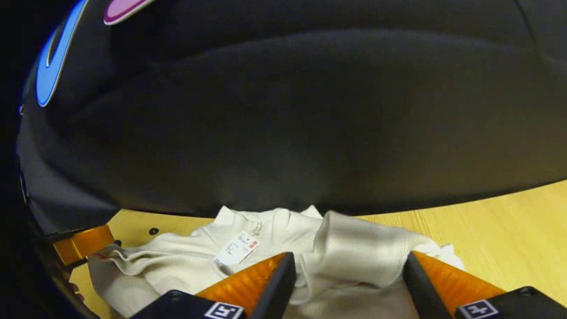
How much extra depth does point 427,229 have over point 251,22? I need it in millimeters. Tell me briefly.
Roughly 88 millimetres.
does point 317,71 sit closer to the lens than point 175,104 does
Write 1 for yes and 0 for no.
1
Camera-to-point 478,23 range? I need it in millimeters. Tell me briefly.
Looks like 86 millimetres.
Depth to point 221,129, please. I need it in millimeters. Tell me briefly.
209 millimetres.
